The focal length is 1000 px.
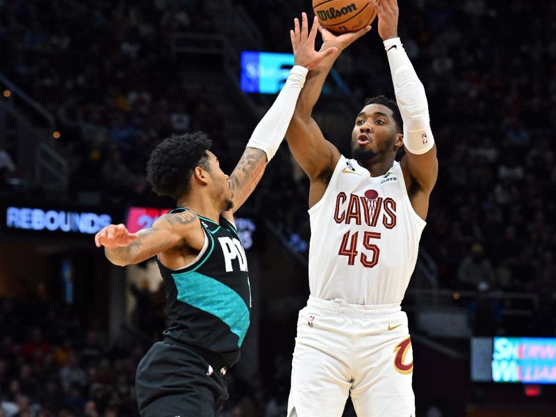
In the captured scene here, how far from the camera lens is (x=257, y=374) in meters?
16.8

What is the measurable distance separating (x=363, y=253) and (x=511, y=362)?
38.9 feet

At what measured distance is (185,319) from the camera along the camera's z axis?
4.78 meters

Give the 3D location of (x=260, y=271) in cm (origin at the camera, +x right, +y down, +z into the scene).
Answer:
(-33, 118, 1886)

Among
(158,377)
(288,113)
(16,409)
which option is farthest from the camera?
(16,409)

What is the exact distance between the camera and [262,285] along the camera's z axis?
19203mm

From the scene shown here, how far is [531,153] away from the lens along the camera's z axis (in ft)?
64.4

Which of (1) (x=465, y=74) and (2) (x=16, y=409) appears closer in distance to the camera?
(2) (x=16, y=409)

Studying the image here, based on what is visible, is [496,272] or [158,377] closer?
[158,377]

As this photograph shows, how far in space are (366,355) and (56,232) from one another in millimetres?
10798

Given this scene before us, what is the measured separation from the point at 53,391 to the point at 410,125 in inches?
384

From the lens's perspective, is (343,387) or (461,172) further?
(461,172)

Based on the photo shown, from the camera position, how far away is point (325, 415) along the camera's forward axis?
525 centimetres

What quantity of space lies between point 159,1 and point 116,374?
876cm

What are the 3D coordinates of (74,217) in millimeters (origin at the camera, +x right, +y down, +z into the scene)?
(-3124, 144, 15367)

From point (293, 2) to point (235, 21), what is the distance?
1.40m

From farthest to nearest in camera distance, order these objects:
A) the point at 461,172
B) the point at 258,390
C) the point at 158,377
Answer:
the point at 461,172
the point at 258,390
the point at 158,377

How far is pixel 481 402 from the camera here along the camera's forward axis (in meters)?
16.7

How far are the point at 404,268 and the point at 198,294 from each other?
1.29 metres

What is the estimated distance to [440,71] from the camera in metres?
21.4

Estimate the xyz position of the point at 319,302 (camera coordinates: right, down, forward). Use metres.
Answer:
(0.22, 0.51, 5.44)

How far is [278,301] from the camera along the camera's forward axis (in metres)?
18.7

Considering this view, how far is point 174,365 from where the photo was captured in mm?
4684
